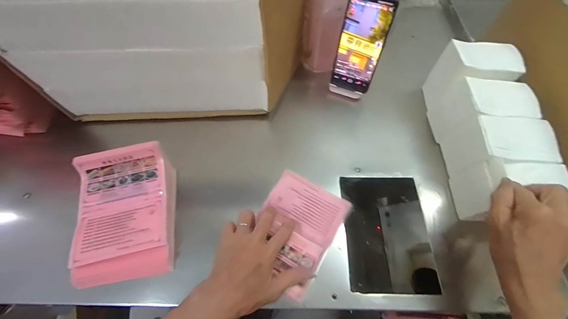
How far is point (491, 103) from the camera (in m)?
0.383
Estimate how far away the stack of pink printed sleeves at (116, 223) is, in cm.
36.8
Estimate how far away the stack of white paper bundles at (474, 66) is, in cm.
44.7
